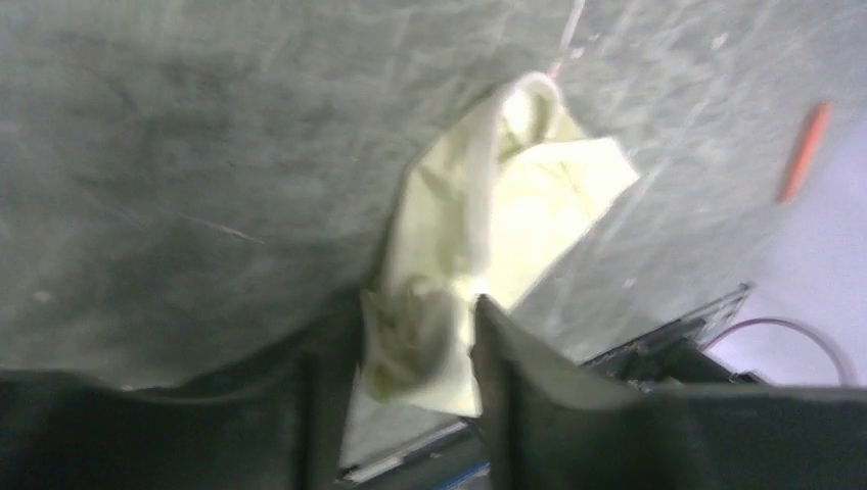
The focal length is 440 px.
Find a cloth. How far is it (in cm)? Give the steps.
Location: (515, 183)
Opposite edges: (374, 398), (566, 110)
Apparent span = √((566 − 374)² + (398 − 110)²) = 346 px
Physical span ≈ 11.8 cm
Depth = focal length × physical span / apparent span = 440 × 11.8 / 346 = 15.0 cm
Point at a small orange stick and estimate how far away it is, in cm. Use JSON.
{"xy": [817, 123], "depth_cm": 38.7}
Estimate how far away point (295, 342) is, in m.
0.100
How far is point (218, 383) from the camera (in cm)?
7.3
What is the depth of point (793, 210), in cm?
57.8
